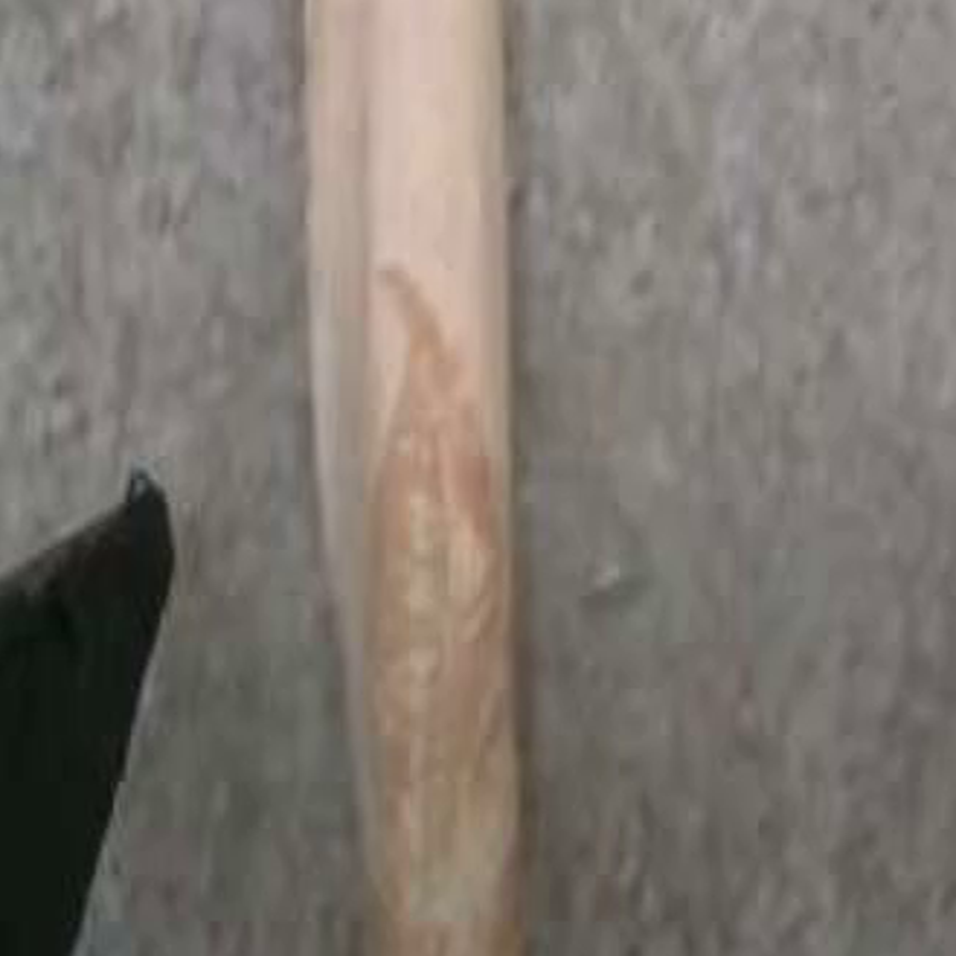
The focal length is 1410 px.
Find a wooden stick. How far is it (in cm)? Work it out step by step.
Pixel: (411, 396)
Endpoints: (311, 419), (509, 416)
Size in the image = √((509 − 311)² + (419 − 416)²) = 198 px
Actual size ≈ 1.8 cm
Distance = focal length × actual size / size in the image = 1410 × 1.8 / 198 = 12.8 cm
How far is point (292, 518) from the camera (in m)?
0.128
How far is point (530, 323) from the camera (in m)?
0.129
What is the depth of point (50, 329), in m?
0.129
